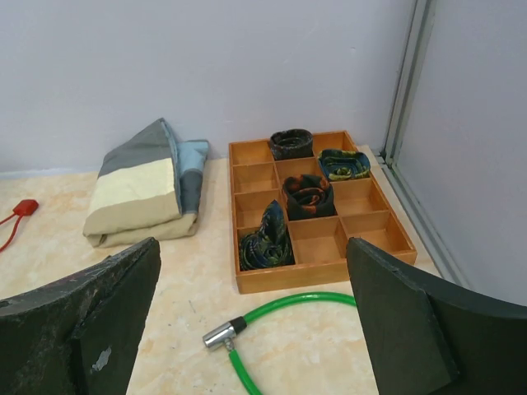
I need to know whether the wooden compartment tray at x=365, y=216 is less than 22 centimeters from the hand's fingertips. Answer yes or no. no
